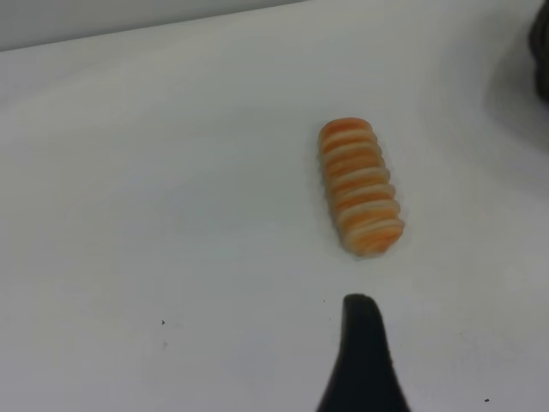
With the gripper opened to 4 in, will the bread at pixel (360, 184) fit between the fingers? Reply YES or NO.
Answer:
YES
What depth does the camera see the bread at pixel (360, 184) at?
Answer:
That's 51 cm.
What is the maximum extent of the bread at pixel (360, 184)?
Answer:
Around 15 cm, longest side.
